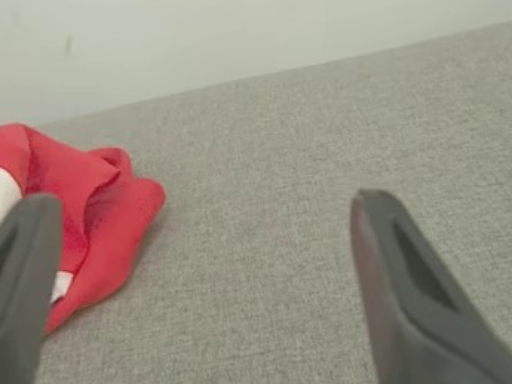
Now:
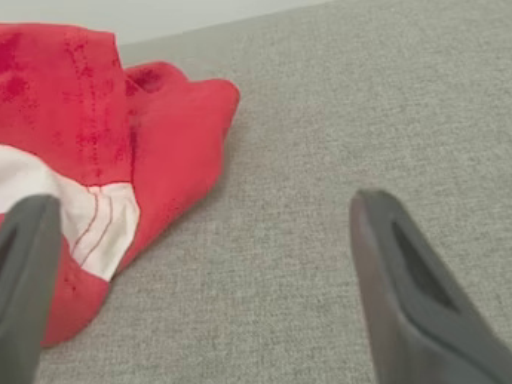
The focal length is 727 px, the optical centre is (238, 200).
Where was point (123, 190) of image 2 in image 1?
hidden
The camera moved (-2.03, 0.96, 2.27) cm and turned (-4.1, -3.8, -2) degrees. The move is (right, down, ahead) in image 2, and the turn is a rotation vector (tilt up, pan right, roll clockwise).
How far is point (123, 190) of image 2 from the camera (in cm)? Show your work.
Same point in image 1: hidden, so can't triangulate
Depth by eye ≈ 25.5 cm
